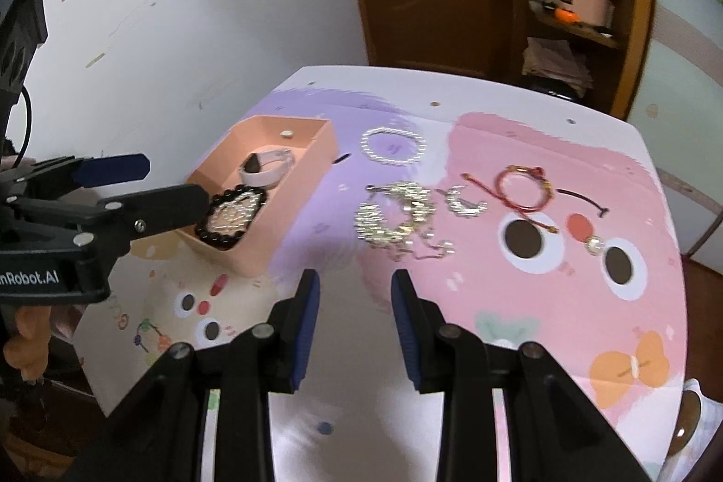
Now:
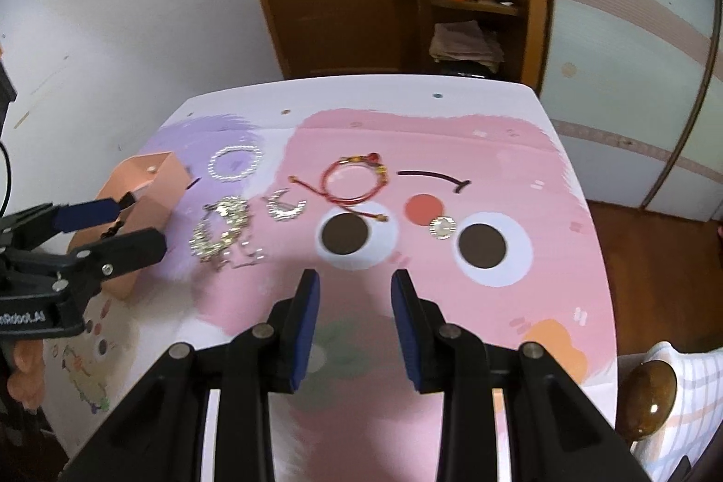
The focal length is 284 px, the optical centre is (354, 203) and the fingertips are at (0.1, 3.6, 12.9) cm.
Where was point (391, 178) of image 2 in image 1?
[554, 194]
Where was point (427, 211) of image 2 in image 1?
[582, 229]
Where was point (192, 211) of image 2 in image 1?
[348, 189]
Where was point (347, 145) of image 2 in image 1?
[508, 153]
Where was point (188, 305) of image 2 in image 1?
[359, 294]
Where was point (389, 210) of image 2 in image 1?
[555, 223]
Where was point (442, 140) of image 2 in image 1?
[583, 167]
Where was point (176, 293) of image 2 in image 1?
[338, 279]
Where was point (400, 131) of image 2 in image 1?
[548, 149]
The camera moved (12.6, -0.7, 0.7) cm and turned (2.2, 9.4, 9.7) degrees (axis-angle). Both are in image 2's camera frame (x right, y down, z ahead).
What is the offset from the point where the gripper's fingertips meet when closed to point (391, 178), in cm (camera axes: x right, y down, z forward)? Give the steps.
Same point in image 1: (554, 194)
Lens distortion: too large to triangulate
Depth ≈ 26.6 cm
Right of the camera = (x − centre x) × depth ÷ focal length = (391 − 354) × 26.6 ÷ 284 = 3.5 cm
Down from the camera = (y − centre y) × depth ÷ focal length = (178 − 203) × 26.6 ÷ 284 = -2.3 cm
Offset = (right, down, depth) − fingertips = (3.5, -2.3, 26.6) − (0.1, 3.6, 12.9) = (3.4, -5.9, 13.7) cm
Between the fingers? no
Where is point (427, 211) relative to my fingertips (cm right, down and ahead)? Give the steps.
Same point in image 1: (582, 229)
Lens distortion: too large to triangulate
Depth ≈ 23.6 cm
Right of the camera = (x − centre x) × depth ÷ focal length = (427 − 354) × 23.6 ÷ 284 = 6.1 cm
Down from the camera = (y − centre y) × depth ÷ focal length = (211 − 203) × 23.6 ÷ 284 = 0.7 cm
Offset = (right, down, depth) − fingertips = (6.1, 0.7, 23.6) − (0.1, 3.6, 12.9) = (6.0, -2.9, 10.7) cm
Between the fingers? no
